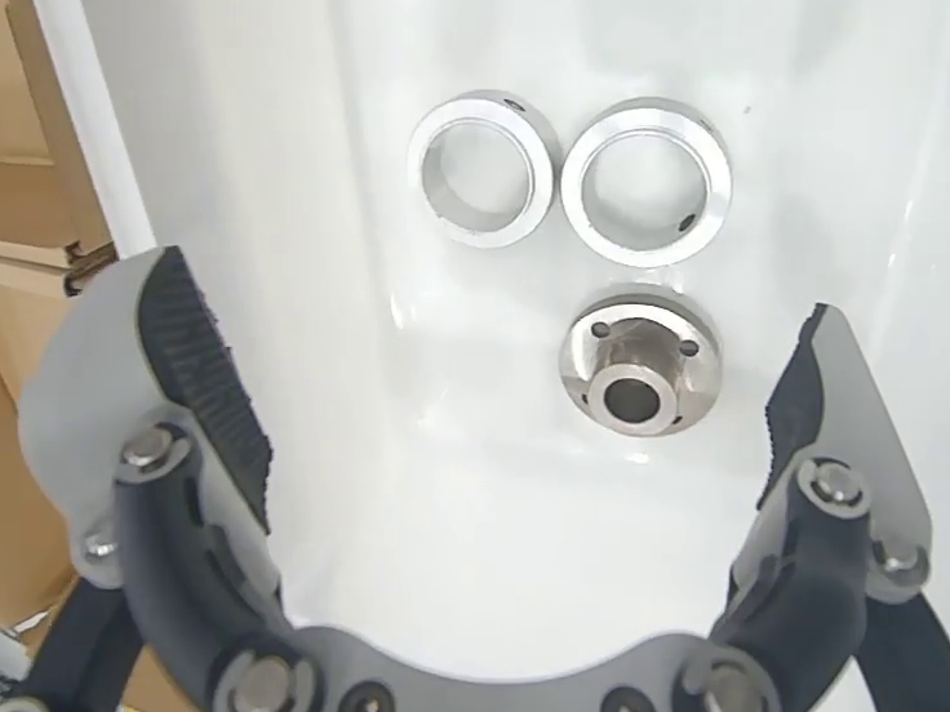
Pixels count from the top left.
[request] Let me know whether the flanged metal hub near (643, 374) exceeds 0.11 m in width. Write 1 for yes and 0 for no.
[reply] 0
